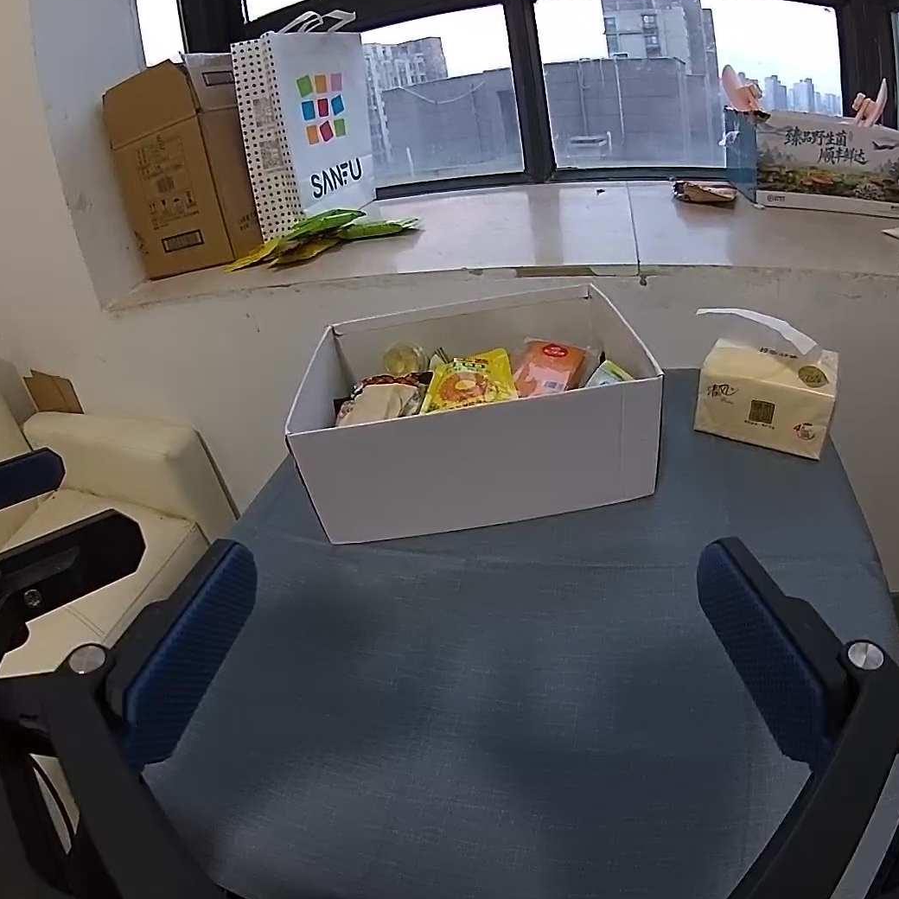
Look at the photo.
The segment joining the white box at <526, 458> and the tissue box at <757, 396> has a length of 22.6 centimeters.
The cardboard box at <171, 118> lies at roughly 71.4 centimeters from the camera.
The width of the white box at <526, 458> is 28.2 centimeters.
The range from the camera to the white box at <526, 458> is 40.1 centimeters.
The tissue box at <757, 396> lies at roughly 43.5 centimeters from the camera.
